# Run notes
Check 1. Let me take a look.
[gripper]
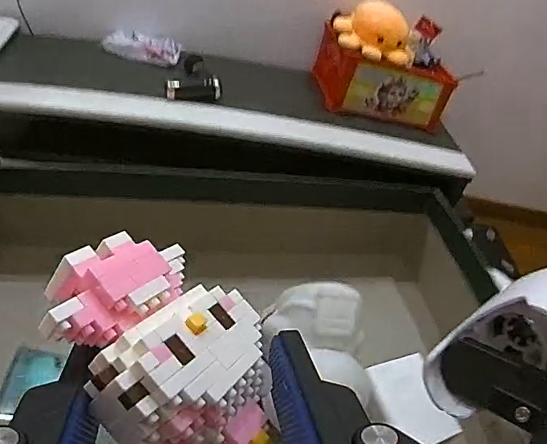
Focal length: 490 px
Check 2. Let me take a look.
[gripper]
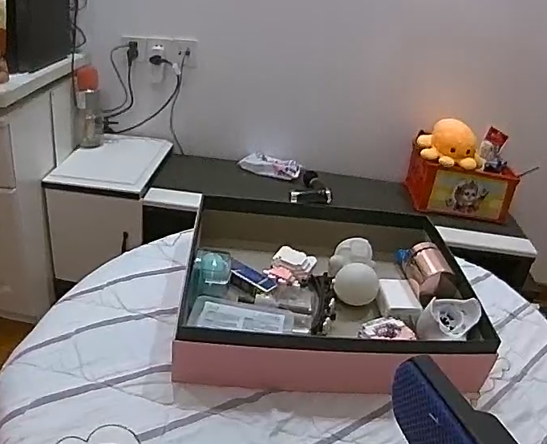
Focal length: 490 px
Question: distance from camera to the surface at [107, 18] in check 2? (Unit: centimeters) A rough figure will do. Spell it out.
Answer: one hundred forty-five centimetres

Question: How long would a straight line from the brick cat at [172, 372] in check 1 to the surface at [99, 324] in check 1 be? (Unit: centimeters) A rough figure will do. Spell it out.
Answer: two centimetres

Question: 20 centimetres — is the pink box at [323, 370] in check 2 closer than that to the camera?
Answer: no

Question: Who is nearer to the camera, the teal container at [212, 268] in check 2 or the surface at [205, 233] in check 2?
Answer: the teal container at [212, 268] in check 2

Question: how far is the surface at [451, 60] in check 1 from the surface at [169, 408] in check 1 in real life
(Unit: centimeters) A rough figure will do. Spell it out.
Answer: one hundred fifty-three centimetres

